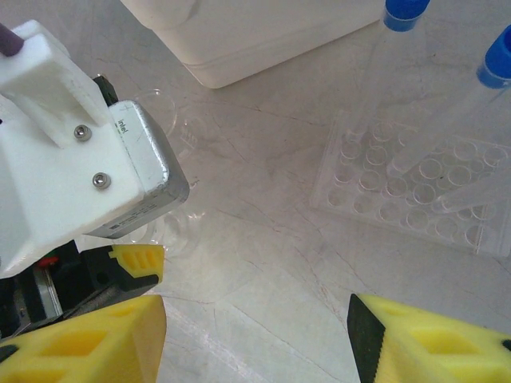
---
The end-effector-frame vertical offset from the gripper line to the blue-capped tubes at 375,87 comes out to 48 mm up.
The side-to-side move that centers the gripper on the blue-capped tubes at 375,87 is 67 mm right.
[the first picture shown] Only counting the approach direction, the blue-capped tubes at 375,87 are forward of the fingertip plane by 115 mm.
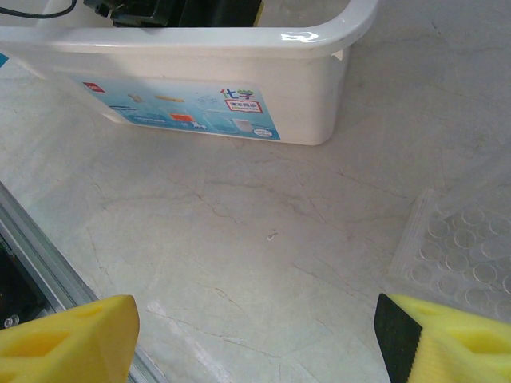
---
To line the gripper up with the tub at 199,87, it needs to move 42 mm left.
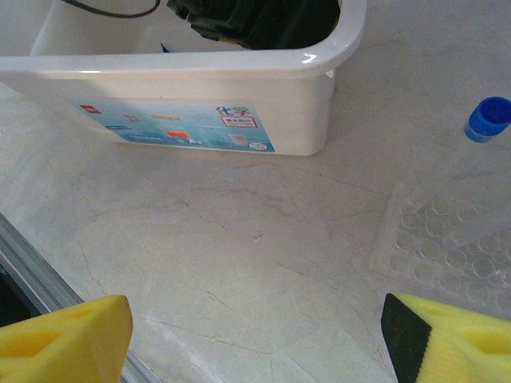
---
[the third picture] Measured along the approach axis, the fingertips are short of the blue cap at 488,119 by 74 mm.
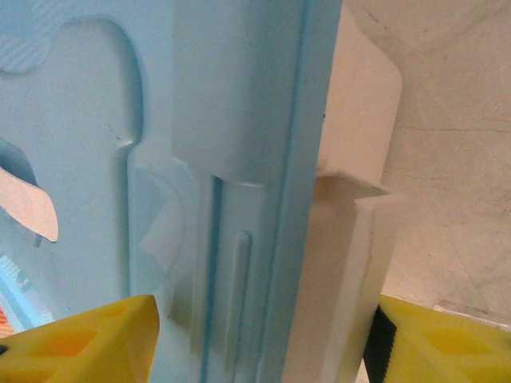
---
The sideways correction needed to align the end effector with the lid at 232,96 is 5 mm left.
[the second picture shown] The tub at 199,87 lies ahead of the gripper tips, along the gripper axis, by 182 mm.
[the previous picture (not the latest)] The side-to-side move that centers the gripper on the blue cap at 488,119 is 106 mm right.
